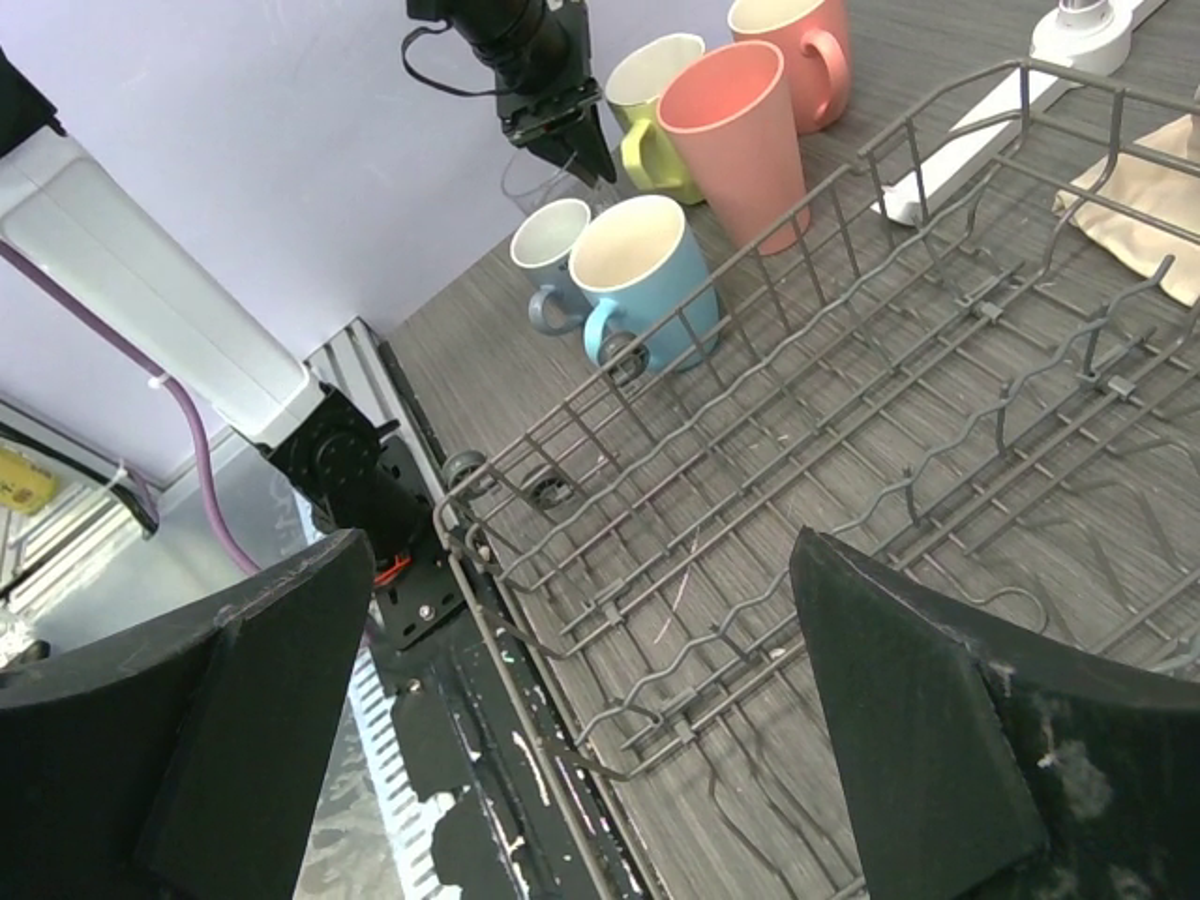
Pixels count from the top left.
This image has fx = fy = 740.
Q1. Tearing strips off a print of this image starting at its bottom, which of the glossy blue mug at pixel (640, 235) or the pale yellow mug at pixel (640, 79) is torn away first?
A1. The glossy blue mug.

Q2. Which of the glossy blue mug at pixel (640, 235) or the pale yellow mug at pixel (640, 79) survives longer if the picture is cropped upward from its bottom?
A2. The pale yellow mug.

